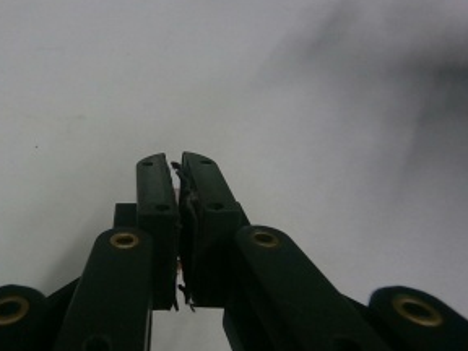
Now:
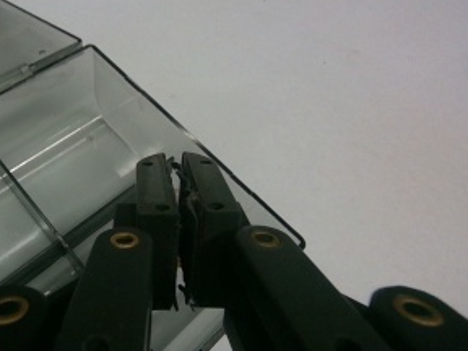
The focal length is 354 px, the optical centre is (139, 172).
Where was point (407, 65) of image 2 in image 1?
[145, 117]
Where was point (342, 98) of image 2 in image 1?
[57, 193]
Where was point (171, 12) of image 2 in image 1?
out of view
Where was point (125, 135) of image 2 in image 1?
out of view
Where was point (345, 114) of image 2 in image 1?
[58, 217]
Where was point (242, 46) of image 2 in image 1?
out of view
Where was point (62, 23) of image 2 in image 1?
out of view
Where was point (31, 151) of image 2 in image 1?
out of view
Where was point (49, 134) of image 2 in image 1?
out of view
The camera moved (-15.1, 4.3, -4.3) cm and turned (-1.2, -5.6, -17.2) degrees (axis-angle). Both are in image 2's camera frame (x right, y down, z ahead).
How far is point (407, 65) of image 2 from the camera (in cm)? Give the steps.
In image 1: (145, 117)
Lens distortion: small
Without the rotation = (145, 117) rotated by (1.2, 5.6, 17.2) degrees = (197, 118)
Parallax in x = 197 − 407 = -210 px
Pixels from centre = 197 − 139 = 58 px
Depth = (focal length × move right − pixels from centre × move ahead) / parallax = (354 × (-15.1) − 58 × (-4.3)) / (-210) = (-5345.4 − (-249.4)) / (-210) = -5096 / (-210) = 24.3 cm
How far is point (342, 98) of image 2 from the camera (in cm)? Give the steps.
In image 1: (57, 193)
Lens distortion: small
Without the rotation = (57, 193) rotated by (1.2, 5.6, 17.2) degrees = (91, 166)
Parallax in x = 91 − 342 = -251 px
Pixels from centre = 91 − 139 = -48 px
Depth = (focal length × move right − pixels from centre × move ahead) / parallax = (354 × (-15.1) − (-48) × (-4.3)) / (-251) = (-5345.4 − 206.4) / (-251) = -5551.8 / (-251) = 22.1 cm
